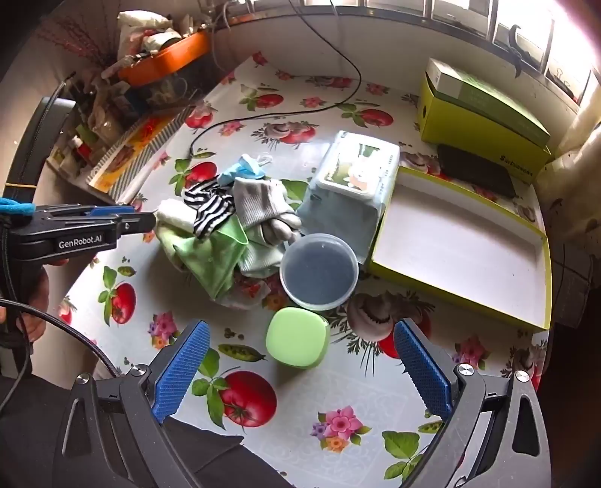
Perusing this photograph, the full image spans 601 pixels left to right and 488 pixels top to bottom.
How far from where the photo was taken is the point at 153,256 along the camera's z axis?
309 mm

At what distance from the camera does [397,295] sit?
243mm

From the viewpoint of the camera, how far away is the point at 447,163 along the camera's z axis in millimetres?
305

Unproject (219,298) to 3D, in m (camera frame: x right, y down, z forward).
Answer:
(-0.089, 0.047, 0.240)

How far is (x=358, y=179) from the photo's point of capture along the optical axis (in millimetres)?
231

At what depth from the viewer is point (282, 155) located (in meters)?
0.355

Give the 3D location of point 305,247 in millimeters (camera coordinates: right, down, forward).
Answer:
(5, -7, 214)

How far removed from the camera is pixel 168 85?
0.438 m

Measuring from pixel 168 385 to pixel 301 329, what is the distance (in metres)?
0.128

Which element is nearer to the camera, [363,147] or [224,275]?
[224,275]

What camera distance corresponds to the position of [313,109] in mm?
411

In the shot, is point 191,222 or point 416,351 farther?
point 191,222

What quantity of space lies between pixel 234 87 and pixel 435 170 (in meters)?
0.481

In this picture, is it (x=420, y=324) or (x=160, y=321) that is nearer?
(x=420, y=324)

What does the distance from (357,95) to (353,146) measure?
0.961ft

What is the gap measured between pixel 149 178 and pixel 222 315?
0.340 metres

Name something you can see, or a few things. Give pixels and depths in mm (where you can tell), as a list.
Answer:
- green rounded case (297, 342): 179 mm
- white towel (173, 214): 259 mm
- wipes pack (349, 188): 227 mm
- yellow-edged white tray (462, 240): 253 mm
- green shoe box (485, 109)
- round plastic tub (319, 270): 206 mm

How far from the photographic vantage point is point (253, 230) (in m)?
0.229
